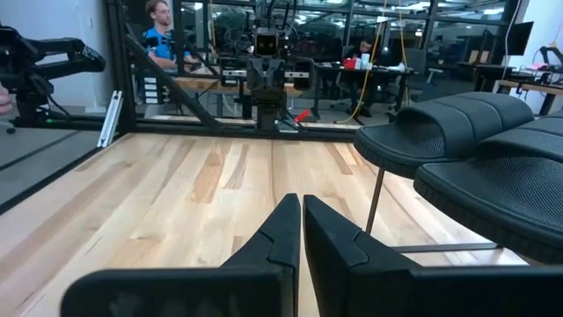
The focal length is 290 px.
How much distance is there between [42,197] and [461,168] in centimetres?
54.5

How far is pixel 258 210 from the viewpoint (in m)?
0.442

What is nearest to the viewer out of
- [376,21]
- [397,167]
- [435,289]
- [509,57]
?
[435,289]

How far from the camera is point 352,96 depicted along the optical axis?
4.655m

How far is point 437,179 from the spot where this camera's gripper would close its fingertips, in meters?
0.099

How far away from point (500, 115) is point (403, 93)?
497.5cm

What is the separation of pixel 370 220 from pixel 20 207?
485 millimetres

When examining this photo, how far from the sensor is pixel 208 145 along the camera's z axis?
2.274ft

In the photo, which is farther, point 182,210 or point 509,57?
point 509,57

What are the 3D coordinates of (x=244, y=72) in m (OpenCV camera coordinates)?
(-0.074, -0.173, 0.593)

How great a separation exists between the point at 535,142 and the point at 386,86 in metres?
4.966

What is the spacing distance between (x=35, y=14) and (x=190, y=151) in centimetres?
339.3

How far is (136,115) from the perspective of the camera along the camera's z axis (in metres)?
0.754

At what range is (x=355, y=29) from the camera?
446.8 centimetres

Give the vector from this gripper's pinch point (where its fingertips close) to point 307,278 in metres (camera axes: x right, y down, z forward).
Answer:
(0.020, 0.117, 0.209)

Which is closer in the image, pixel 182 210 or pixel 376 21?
pixel 182 210

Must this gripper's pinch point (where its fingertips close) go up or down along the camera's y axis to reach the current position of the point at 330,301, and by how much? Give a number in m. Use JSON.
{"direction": "down", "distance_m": 0.020}

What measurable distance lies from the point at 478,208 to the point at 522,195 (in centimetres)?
2.8

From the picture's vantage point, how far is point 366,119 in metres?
4.562

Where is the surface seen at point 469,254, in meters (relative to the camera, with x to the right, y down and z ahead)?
(0.250, 0.128, 0.374)

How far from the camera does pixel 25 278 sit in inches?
11.53

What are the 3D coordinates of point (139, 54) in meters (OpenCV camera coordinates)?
(-0.340, -0.248, 0.690)

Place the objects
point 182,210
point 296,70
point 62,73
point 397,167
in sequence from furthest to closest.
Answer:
point 62,73, point 296,70, point 182,210, point 397,167

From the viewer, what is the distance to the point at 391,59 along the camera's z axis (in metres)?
4.569

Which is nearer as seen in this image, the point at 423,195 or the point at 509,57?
the point at 423,195

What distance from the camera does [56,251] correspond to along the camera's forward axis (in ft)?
1.088

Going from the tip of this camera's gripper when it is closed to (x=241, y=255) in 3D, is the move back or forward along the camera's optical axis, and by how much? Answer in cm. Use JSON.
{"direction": "back", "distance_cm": 4.6}
